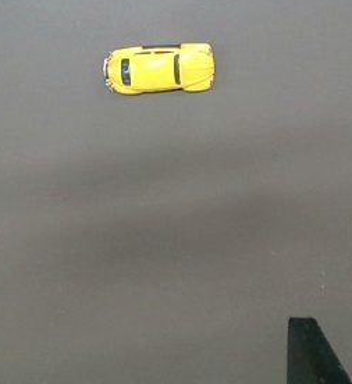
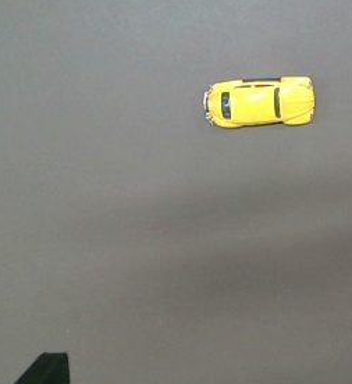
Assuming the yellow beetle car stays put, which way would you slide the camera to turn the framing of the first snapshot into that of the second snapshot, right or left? left
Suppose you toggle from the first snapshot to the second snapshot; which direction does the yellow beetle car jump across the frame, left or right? right
